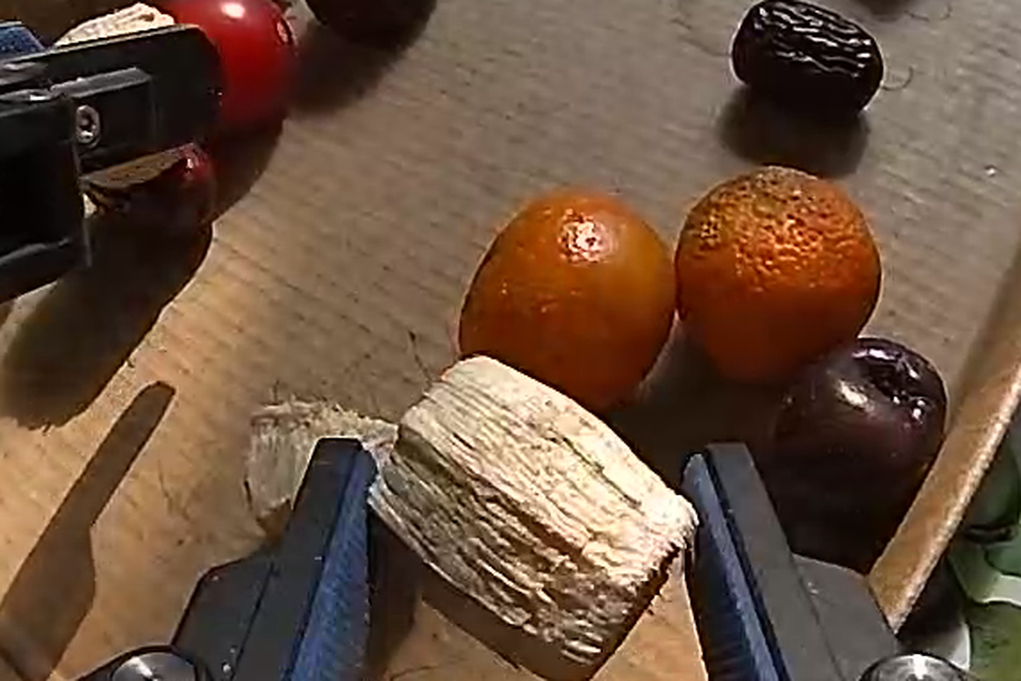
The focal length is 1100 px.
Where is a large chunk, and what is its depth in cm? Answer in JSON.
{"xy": [551, 535], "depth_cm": 10.2}
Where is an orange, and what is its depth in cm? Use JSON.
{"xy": [780, 277], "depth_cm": 14.8}
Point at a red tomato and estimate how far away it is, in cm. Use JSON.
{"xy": [253, 36], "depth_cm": 20.5}
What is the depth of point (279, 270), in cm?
19.4
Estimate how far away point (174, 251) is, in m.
0.20
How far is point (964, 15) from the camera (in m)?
0.21
